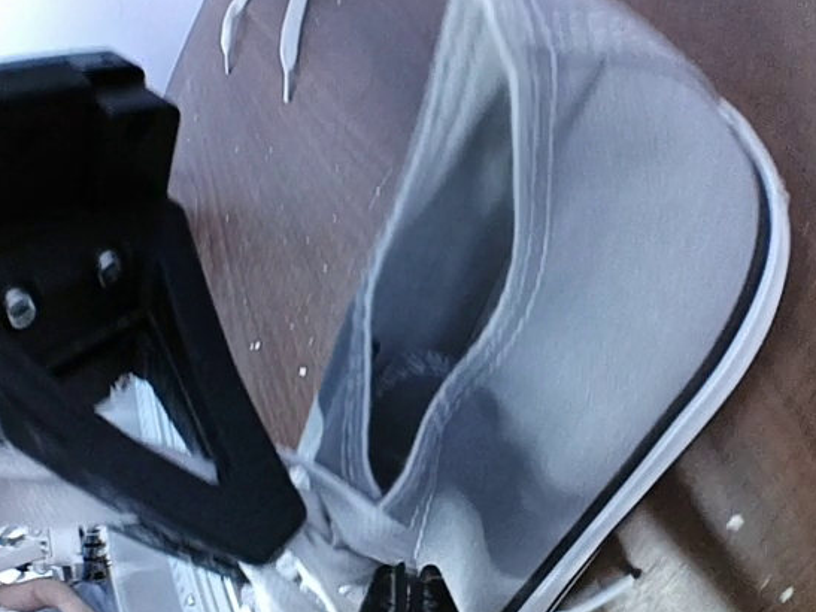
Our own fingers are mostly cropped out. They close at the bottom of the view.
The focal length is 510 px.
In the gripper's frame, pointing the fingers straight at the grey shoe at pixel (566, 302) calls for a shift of 4 cm to the right and 5 cm up.
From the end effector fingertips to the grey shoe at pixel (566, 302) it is 7 cm.
